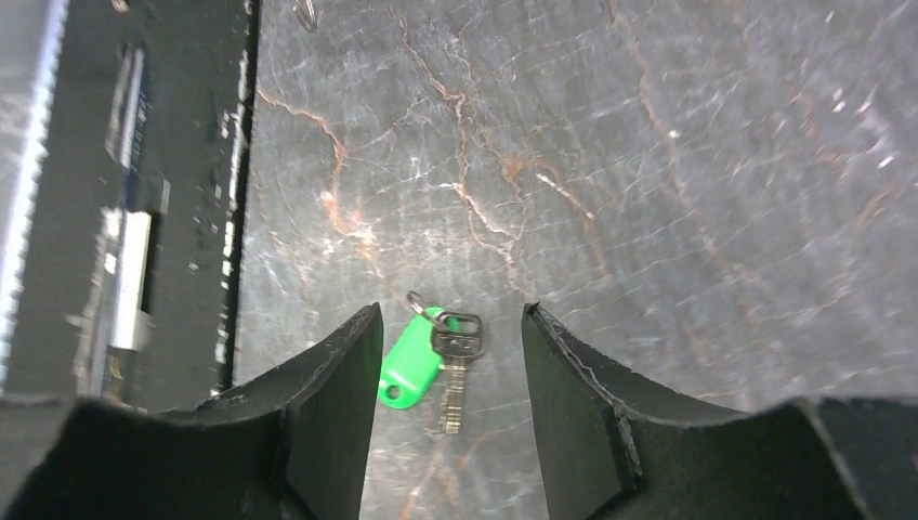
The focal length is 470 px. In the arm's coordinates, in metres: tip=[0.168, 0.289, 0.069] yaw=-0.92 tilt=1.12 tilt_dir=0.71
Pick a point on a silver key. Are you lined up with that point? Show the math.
Silver key: at (457, 346)
Going straight down, the gripper lands at: (468, 330)
Offset right in the picture ≈ -0.005 m
Offset up in the picture ≈ -0.006 m
Picture right, in the arm's axes = (cos(yaw), sin(yaw)) = (cos(-0.92), sin(-0.92)) = (0.606, -0.796)
Picture up, in the arm's axes = (-sin(yaw), cos(yaw)) = (0.796, 0.606)
Move = offset right * picture right + offset up * picture up = -0.005 * (0.606, -0.796) + (-0.006) * (0.796, 0.606) = (-0.008, 0.000) m
Target = tip + move = (0.168, 0.289) + (-0.008, 0.000) = (0.160, 0.289) m
Length of the move = sqrt((-0.008)^2 + 0.000^2) = 0.008 m
Lined up (within 0.02 m)? 0.008 < 0.02, so yes
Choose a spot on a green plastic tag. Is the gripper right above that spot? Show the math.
Green plastic tag: at (412, 362)
Going straight down, the gripper lands at: (468, 330)
Offset right in the picture ≈ -0.023 m
Offset up in the picture ≈ -0.014 m
Picture right, in the arm's axes = (cos(yaw), sin(yaw)) = (cos(-0.92), sin(-0.92)) = (0.606, -0.796)
Picture up, in the arm's axes = (-sin(yaw), cos(yaw)) = (0.796, 0.606)
Move = offset right * picture right + offset up * picture up = -0.023 * (0.606, -0.796) + (-0.014) * (0.796, 0.606) = (-0.025, 0.010) m
Target = tip + move = (0.168, 0.289) + (-0.025, 0.010) = (0.143, 0.299) m
Length of the move = sqrt((-0.025)^2 + 0.010^2) = 0.027 m
Lined up (within 0.02 m)? 0.027 >= 0.02, so no
